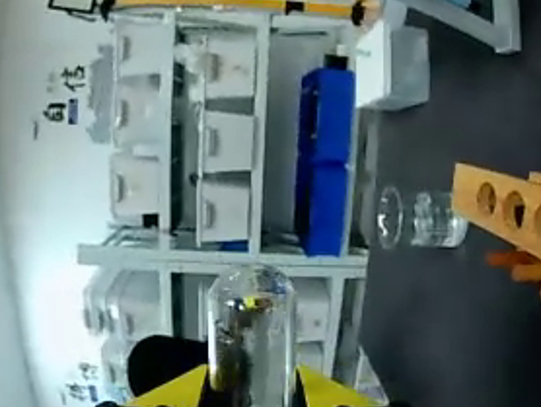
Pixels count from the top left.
From the spot at pixel 345,333, how far is the spot at pixel 18,261?
(A) 3.33 m
(B) 7.71 m
(C) 5.07 m
(D) 2.19 m
Answer: D
Let me know the depth of the spot at pixel 53,230.
(A) 2.38 m
(B) 4.67 m
Answer: A
Tell me the distance from the viewpoint to the spot at pixel 518,215.
(A) 0.09 m
(B) 0.21 m
(C) 0.04 m
Answer: B
Could you check if the spot at pixel 76,330 is closer to the camera than 1 m?
(A) Yes
(B) No
Answer: B
Please verify whether the lens is less than 1 m from the spot at pixel 345,333.
(A) Yes
(B) No
Answer: B
What's nearer the camera in this picture, the spot at pixel 362,258 or the spot at pixel 18,261?
(A) the spot at pixel 362,258
(B) the spot at pixel 18,261
Answer: A
The spot at pixel 503,104 is less than 0.59 m from camera, true?
(A) No
(B) Yes
Answer: B
